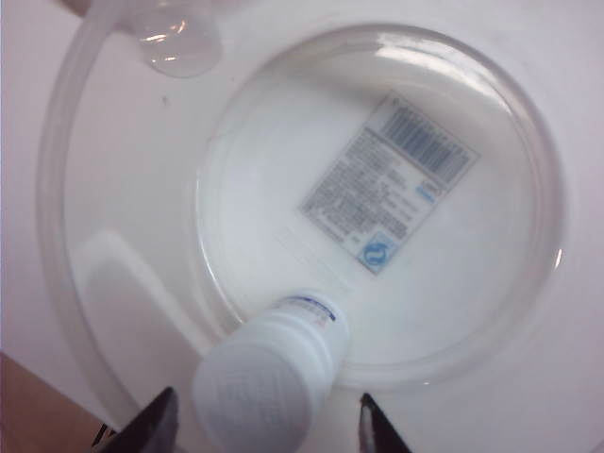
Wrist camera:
1. Tell me the along-axis distance from the gripper's tips to the printed label at (393, 184).
8.9 centimeters
2. does the gripper need to shift right to line up with the printed label at (393, 184)
Answer yes or no.
yes
3. How far above or below the gripper's pointing line is the printed label at (393, 184) in the wrist camera image?
up: 0.8 centimeters
